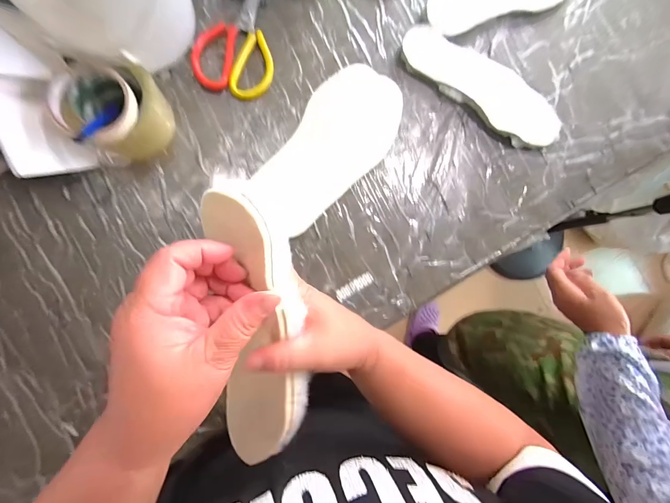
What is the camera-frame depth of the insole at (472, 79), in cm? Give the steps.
Edge pixels: (408, 29), (556, 139)
Real span across the line of sight ≈ 28.8 cm
Span in pixels = √((556 − 408)² + (139 − 29)²) = 184 px
Focal length ≈ 320 px
Depth = focal length × real span ÷ span in pixels = 320 × 28.8 ÷ 184 = 50.1 cm
